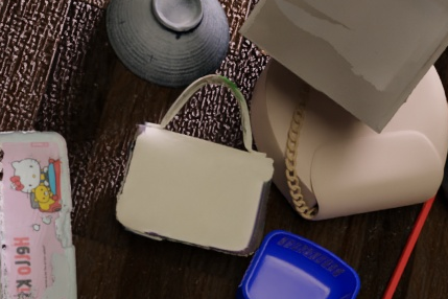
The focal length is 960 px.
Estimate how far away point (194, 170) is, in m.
0.948
